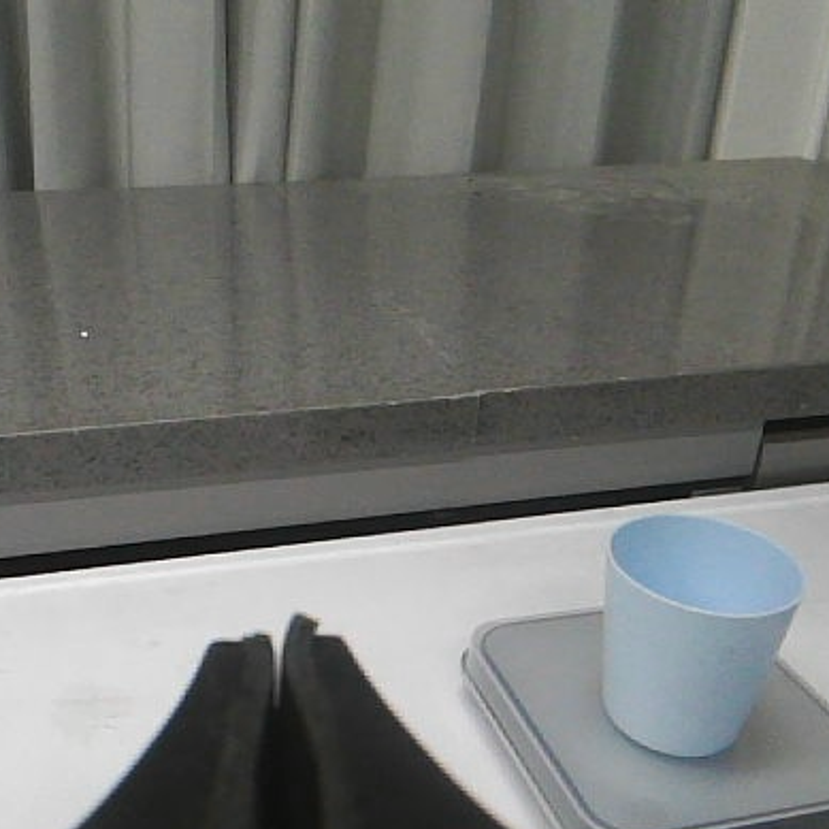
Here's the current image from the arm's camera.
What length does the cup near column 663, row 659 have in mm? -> about 101 millimetres
